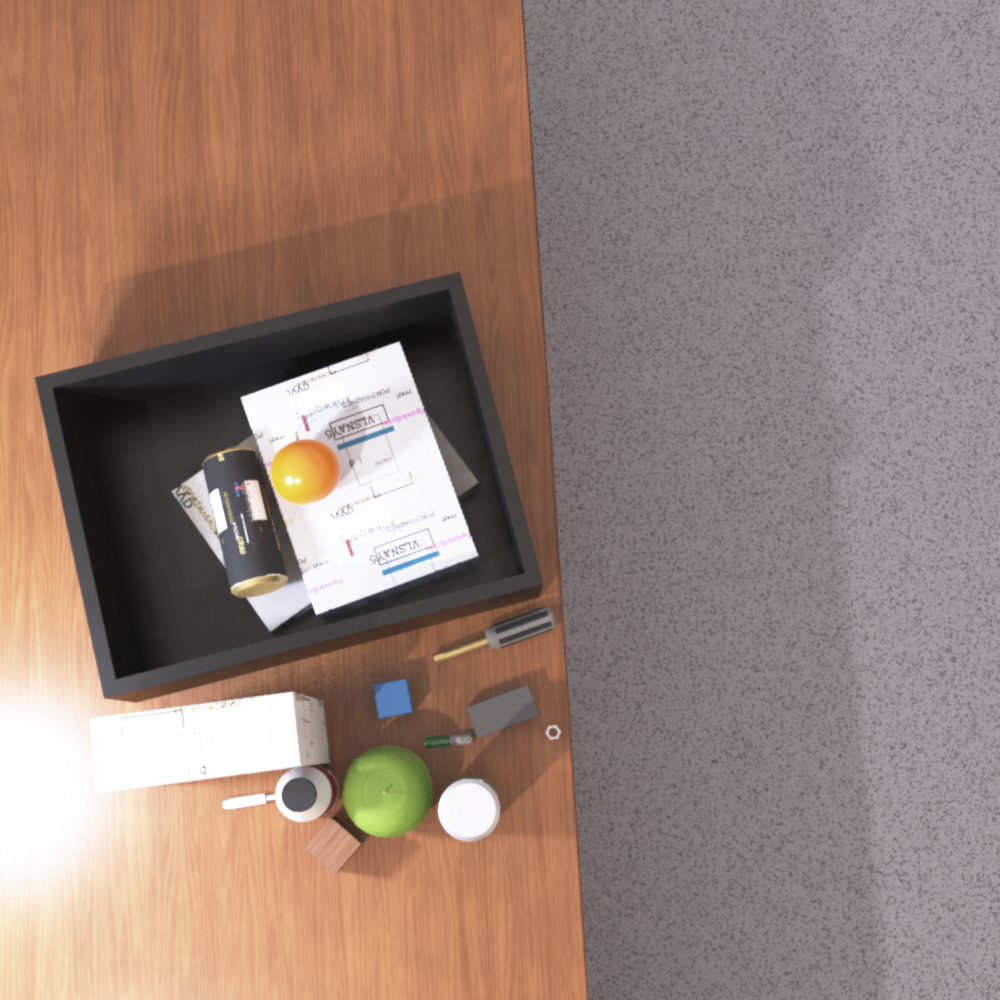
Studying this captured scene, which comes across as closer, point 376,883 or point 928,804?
point 376,883

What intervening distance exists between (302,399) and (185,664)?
27.5 centimetres

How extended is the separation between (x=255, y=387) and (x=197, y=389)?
57mm

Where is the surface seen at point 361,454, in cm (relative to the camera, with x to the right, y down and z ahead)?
(-13.1, -4.3, 138.4)

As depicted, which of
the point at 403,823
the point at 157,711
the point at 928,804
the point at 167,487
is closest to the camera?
the point at 157,711

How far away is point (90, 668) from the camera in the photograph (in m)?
1.412

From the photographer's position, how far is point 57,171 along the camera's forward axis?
4.909 ft

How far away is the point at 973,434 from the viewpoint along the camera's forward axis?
2.082 m

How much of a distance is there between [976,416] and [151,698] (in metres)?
1.259

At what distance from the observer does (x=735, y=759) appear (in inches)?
78.91

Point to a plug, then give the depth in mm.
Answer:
(248, 801), 1383 mm

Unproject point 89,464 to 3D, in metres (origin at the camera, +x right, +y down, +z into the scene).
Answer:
(-0.393, -0.034, 1.406)

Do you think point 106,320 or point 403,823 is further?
point 106,320

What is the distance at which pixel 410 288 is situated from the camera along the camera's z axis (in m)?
1.353

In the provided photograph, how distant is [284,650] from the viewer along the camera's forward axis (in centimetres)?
129.6

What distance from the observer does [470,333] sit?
52.99 inches

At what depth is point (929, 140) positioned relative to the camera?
2.156 meters

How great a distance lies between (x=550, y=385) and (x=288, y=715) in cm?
99.4

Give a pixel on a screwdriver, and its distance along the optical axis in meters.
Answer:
[505, 633], 1.397 meters
